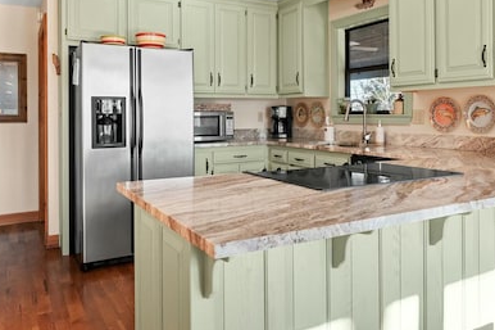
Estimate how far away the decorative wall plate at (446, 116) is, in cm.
335.0
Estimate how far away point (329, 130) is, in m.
4.39
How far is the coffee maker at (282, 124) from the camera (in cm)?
497.7
